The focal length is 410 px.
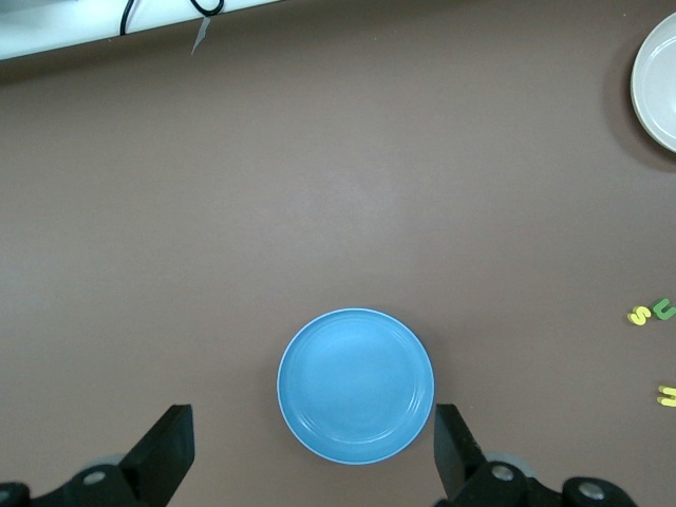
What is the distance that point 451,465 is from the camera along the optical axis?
0.125 metres

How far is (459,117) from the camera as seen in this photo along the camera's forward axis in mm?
536

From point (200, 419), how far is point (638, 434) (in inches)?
22.62

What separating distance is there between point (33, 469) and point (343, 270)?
0.499 m

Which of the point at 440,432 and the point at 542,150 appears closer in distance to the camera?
the point at 440,432

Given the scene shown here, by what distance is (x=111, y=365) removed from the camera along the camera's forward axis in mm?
549

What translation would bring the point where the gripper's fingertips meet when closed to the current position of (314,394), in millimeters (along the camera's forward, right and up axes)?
(369, -25, -115)

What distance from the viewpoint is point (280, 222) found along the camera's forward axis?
1.781 ft

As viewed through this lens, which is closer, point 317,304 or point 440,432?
point 440,432

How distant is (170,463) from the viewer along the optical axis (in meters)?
0.130

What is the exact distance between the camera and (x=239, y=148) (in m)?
0.545

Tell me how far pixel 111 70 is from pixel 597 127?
25.71 inches

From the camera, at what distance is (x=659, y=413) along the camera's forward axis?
0.525 m

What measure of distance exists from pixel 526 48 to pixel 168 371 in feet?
2.100

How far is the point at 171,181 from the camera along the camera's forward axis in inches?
21.55

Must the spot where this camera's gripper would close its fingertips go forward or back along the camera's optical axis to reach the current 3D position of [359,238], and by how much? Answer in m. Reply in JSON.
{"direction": "forward", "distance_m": 0.375}

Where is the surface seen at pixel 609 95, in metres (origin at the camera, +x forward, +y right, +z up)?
(0.530, 0.351, 0.213)

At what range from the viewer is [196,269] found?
0.546 m

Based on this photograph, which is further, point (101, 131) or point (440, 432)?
point (101, 131)

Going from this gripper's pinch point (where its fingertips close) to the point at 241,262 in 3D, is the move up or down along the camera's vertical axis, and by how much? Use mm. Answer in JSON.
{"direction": "up", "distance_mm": 57}

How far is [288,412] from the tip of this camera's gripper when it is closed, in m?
0.387

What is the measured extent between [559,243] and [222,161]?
0.457 meters

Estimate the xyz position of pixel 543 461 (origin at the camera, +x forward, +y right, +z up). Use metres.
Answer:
(0.530, 0.264, -0.265)

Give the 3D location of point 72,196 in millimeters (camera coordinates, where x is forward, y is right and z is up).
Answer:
(552, -366, 83)

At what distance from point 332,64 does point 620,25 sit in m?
0.379
